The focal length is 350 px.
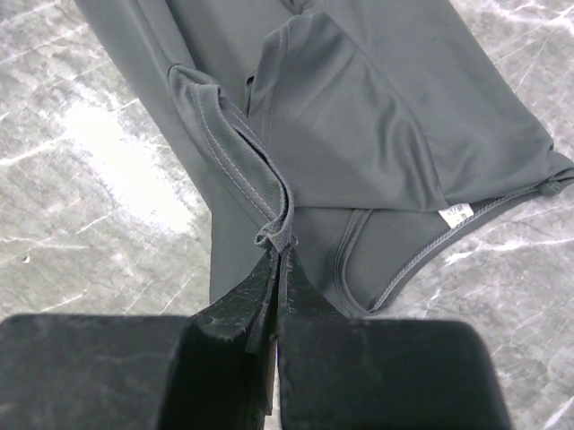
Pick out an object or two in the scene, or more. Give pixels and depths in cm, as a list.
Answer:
- white label [457, 214]: 27.0 cm
- collar [395, 269]: 27.3 cm

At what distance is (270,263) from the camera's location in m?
0.122

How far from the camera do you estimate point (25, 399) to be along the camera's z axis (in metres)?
0.030

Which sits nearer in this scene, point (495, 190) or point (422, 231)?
point (495, 190)

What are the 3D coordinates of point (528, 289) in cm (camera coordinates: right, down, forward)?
(18.1, 5.9, 26.9)

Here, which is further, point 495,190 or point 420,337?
point 495,190

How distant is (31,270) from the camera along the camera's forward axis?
29.0cm

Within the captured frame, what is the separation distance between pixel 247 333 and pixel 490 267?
10.30 inches

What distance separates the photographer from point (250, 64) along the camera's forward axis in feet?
0.906

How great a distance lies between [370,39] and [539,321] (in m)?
0.253

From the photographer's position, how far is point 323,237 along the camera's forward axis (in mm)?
273

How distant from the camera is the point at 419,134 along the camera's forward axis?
26.2cm

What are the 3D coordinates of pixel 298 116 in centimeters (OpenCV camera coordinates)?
(0.3, -7.4, 26.9)

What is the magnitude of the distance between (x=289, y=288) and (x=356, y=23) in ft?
0.792

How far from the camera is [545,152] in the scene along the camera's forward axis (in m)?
0.245

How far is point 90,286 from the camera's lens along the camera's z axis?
28.7 centimetres

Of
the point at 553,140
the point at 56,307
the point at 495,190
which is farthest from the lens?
the point at 56,307

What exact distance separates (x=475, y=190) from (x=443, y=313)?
98mm
